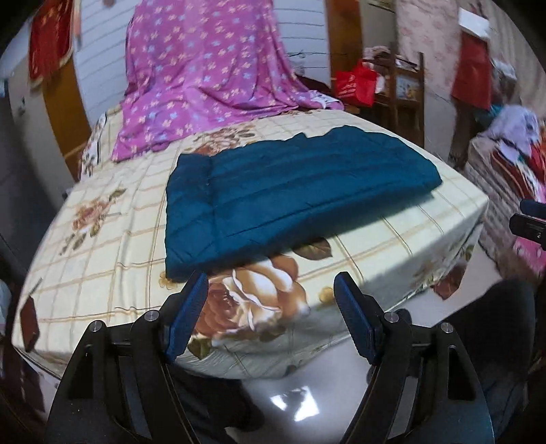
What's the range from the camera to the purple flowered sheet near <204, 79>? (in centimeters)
Approximately 97.0 cm.
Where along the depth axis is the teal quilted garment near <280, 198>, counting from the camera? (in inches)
Approximately 12.1 in.
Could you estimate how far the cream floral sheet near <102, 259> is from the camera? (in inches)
Approximately 13.8 in.
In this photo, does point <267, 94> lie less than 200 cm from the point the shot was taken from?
Yes.
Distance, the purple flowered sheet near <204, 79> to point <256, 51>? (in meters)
Approximately 0.353 m.
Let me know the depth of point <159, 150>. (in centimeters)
Approximately 79.3 cm.
